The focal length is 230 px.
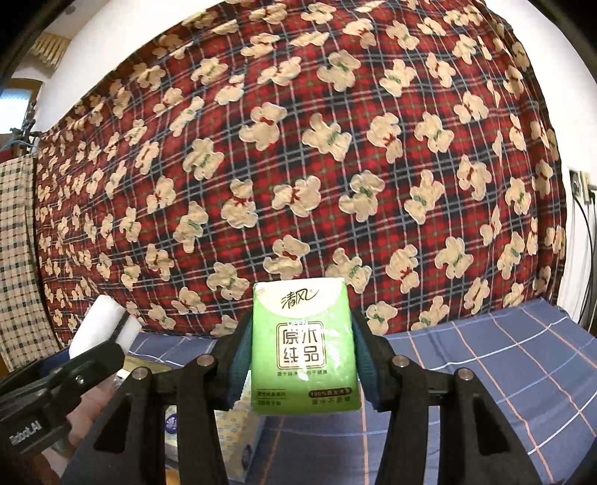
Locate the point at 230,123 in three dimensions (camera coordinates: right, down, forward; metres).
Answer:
(-0.110, -0.206, 0.300)

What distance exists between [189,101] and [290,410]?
47.3 cm

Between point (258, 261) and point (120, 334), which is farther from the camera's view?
point (258, 261)

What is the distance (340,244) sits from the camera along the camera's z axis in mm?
342

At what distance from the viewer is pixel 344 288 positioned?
0.114 metres

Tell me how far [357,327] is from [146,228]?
41.2 centimetres

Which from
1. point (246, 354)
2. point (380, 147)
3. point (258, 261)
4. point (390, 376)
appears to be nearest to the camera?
point (390, 376)

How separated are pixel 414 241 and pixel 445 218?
0.067 metres

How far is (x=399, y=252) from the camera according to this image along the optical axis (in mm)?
338

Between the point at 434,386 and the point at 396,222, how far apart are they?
0.983 ft

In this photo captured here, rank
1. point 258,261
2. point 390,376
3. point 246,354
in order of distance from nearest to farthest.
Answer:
point 390,376, point 246,354, point 258,261

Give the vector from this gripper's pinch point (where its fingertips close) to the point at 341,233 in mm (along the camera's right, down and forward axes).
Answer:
(59, -71, 207)

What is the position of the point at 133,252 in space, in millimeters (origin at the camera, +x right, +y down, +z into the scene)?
(-337, -10, 372)

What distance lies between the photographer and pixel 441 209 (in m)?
0.311

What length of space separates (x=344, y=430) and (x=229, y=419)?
11.8 cm

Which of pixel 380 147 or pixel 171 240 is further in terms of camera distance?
pixel 171 240

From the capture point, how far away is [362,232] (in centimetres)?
33.7

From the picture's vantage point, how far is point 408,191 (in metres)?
0.316

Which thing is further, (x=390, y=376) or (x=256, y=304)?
(x=256, y=304)

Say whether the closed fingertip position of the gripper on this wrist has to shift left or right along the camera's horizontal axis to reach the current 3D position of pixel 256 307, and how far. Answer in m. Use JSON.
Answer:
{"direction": "left", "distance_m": 0.023}

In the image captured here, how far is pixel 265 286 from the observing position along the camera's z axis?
0.115 meters

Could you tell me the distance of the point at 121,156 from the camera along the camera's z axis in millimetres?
348

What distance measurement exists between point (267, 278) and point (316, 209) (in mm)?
133

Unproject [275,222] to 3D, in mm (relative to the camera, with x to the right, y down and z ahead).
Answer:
(-38, -52, 337)

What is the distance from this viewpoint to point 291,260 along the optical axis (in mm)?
352

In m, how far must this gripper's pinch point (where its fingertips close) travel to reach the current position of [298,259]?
0.223

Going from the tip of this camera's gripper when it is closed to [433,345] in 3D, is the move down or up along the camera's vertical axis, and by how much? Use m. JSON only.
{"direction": "down", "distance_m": 0.102}
